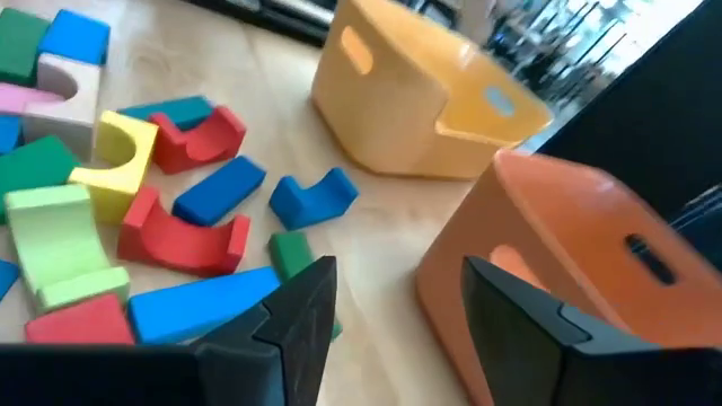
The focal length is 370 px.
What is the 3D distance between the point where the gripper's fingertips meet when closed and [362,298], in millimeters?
158

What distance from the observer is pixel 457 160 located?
407 mm

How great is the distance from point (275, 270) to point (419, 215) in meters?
0.182

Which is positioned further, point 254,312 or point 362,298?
point 362,298

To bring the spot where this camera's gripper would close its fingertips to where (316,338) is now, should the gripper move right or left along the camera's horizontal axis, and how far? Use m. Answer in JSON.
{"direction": "left", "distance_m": 0.021}

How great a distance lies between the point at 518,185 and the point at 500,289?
246mm

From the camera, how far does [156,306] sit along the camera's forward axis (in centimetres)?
17.2

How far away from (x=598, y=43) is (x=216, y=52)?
493.3cm

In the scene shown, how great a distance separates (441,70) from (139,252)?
1.515ft

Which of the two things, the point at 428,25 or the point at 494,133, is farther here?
the point at 494,133

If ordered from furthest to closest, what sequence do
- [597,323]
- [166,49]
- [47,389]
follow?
[166,49], [597,323], [47,389]

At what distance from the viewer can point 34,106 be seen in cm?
19.2

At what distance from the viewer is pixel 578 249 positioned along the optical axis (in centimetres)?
41.8

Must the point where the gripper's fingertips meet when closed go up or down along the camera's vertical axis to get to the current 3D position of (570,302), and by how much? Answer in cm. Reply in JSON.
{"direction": "down", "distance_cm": 3.2}

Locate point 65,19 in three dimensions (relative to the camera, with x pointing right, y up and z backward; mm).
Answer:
(-206, 126, -251)

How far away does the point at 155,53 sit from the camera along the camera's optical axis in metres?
0.327

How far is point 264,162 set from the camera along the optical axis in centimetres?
30.4

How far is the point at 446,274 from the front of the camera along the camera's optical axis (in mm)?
257

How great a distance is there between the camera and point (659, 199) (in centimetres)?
117.7

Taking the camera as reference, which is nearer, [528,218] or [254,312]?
[254,312]

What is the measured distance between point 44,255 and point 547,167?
1.105 ft

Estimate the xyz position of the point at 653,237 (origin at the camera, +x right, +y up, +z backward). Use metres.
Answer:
(0.294, -0.035, -0.369)

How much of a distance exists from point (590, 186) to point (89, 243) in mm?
423

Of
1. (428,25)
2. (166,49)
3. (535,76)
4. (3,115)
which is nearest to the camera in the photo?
(3,115)

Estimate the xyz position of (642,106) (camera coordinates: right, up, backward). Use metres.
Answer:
(0.921, 0.319, -1.201)

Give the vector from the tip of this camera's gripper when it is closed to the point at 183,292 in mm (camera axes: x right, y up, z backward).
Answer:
(-101, -26, -73)

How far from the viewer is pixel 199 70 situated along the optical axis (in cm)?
34.5
